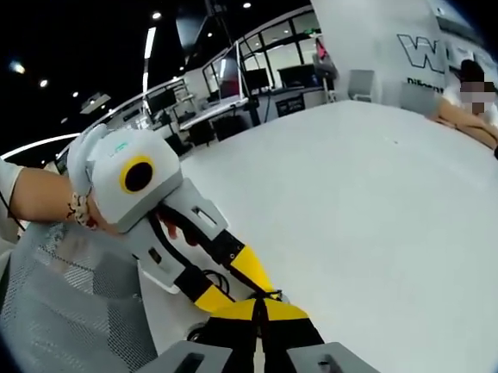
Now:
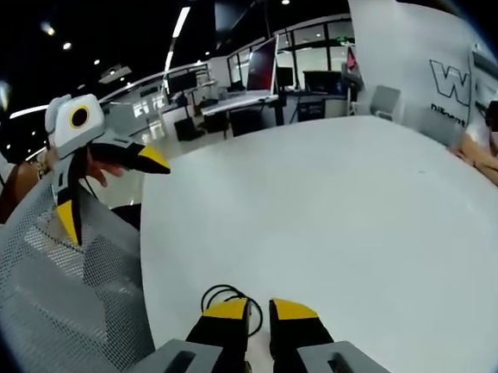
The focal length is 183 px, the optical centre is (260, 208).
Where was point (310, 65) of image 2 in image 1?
[283, 63]
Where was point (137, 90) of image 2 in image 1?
[119, 115]
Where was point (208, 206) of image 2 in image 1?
hidden
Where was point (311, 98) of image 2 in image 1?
[289, 94]
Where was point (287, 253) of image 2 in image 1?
[262, 236]
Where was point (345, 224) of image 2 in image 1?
[316, 202]
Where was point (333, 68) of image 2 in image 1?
[305, 61]
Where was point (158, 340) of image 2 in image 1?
[157, 329]
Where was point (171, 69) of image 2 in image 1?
[149, 89]
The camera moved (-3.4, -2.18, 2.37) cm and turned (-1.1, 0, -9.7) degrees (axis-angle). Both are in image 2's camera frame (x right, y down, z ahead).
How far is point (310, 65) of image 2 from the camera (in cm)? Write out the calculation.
Match in image 1: (283, 63)
Lens distortion: too large to triangulate
Depth ≈ 273.5 cm
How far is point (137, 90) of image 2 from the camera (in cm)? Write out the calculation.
Match in image 1: (119, 115)
Lens distortion: too large to triangulate
Depth ≈ 338.1 cm
